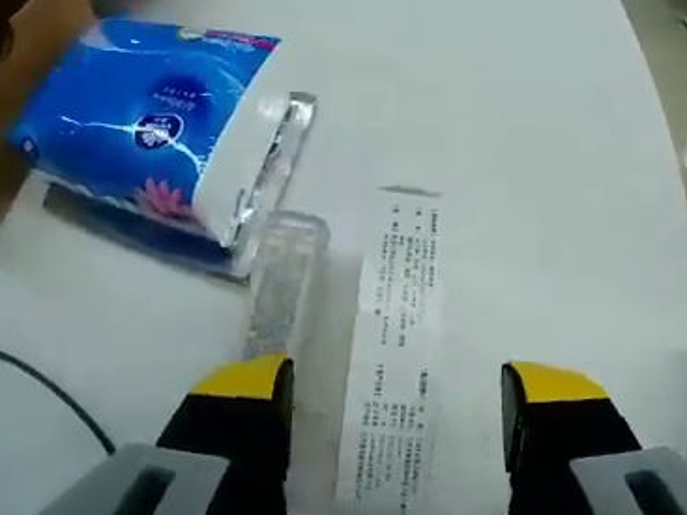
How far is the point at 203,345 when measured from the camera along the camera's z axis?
18.0 cm

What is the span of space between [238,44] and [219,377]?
0.471ft

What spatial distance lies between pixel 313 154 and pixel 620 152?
0.21 m

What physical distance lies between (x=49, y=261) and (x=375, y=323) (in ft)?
0.66

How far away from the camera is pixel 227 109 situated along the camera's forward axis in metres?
0.15

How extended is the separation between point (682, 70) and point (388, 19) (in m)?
2.62

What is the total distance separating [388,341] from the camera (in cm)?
11.2

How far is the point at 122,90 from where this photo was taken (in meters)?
0.15

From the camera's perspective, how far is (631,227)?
202 mm

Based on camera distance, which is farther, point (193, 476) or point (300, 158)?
point (300, 158)

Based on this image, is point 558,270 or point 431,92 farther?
point 431,92

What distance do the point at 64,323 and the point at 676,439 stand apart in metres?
0.35

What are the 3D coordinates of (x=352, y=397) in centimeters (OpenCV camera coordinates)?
(0.2, 4.0, 10.8)

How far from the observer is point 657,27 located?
1720 millimetres

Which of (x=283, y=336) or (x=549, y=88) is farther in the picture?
(x=549, y=88)

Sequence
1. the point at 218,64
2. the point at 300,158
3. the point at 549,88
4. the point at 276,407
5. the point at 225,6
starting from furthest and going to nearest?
the point at 225,6, the point at 549,88, the point at 300,158, the point at 218,64, the point at 276,407

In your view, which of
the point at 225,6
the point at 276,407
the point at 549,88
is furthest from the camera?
the point at 225,6

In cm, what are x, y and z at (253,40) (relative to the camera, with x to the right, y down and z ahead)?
(-4.5, -10.1, 16.4)

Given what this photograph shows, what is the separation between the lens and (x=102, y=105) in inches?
5.71

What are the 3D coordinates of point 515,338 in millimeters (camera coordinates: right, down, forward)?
(84, 43, 181)

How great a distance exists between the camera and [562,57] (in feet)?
0.84

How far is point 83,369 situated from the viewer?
172mm

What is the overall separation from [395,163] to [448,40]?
124 millimetres
